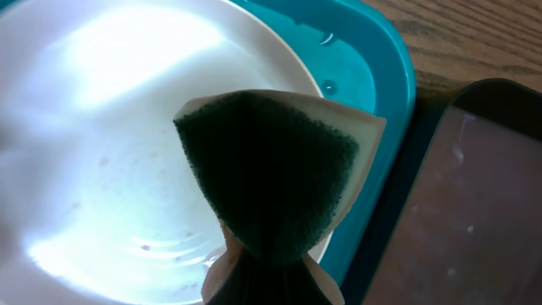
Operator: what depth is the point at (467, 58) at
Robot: about 16.0 centimetres
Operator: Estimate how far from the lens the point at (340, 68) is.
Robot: about 15.1 centimetres
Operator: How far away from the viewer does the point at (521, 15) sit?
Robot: about 15.9 centimetres
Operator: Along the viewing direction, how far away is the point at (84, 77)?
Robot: about 14.1 centimetres
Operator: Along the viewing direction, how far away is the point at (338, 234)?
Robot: about 15.6 centimetres
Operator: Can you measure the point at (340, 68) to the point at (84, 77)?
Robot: about 13.6 centimetres
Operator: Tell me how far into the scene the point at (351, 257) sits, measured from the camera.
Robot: about 15.0 centimetres
